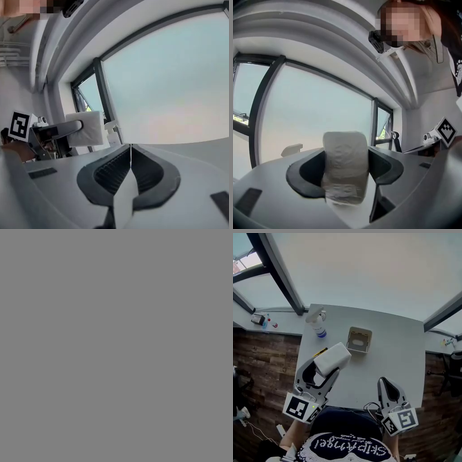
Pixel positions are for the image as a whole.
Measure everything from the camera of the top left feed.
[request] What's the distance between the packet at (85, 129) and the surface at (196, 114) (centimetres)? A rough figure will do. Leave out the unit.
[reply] 84
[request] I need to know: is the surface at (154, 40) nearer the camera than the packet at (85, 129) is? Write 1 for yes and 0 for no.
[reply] 0
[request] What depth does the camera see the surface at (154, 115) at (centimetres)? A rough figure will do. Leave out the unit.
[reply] 81
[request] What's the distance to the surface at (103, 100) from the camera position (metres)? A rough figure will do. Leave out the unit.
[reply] 1.09
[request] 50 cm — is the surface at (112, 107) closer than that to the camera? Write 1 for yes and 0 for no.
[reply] 0
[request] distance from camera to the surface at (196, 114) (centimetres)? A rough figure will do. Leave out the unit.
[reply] 52
